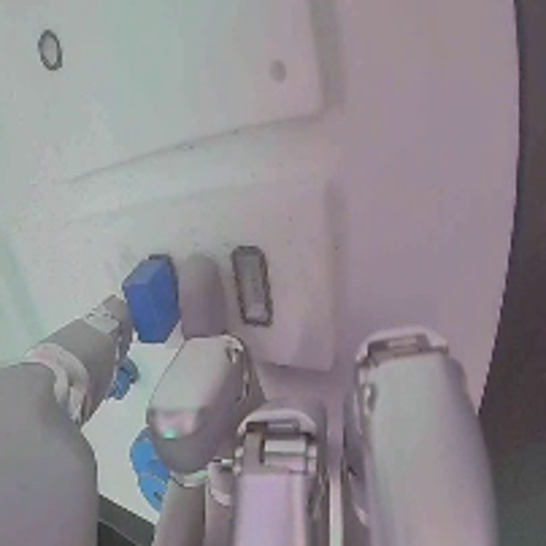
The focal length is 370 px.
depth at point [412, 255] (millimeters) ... 108
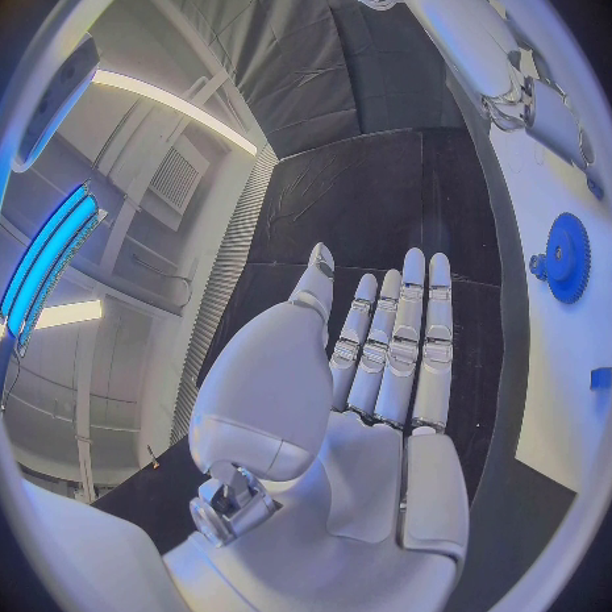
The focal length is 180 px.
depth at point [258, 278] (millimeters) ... 1049
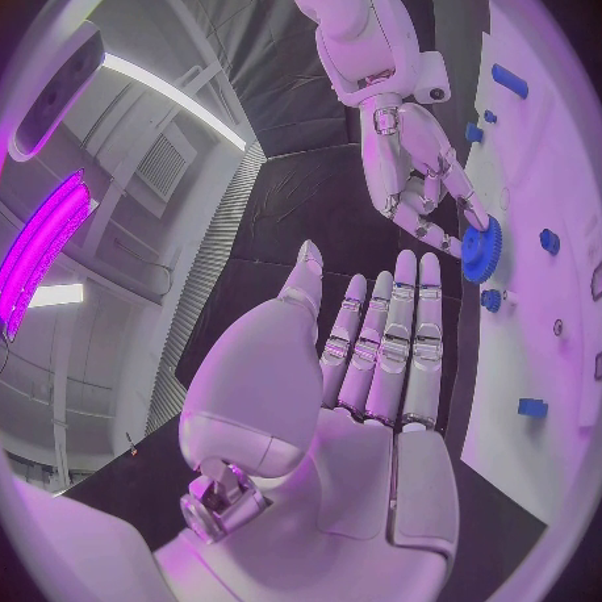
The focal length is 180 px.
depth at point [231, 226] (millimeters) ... 1318
